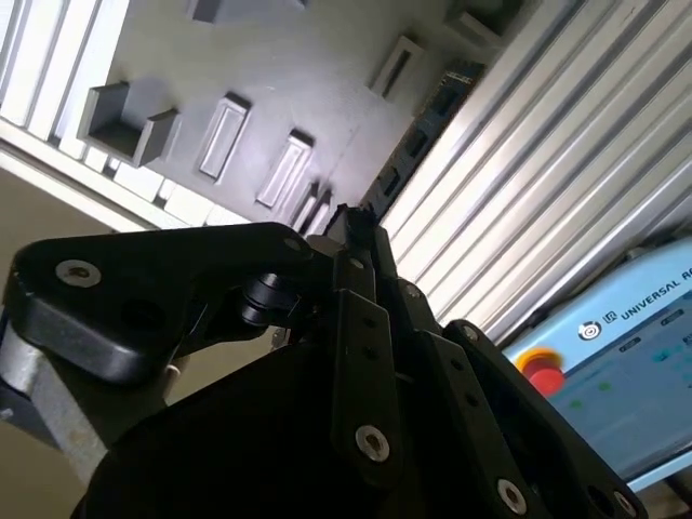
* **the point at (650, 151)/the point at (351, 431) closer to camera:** the point at (351, 431)
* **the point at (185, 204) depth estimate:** 32 centimetres
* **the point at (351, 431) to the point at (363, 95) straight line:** 25 centimetres
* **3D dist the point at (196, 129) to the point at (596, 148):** 28 centimetres
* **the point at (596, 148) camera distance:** 30 centimetres
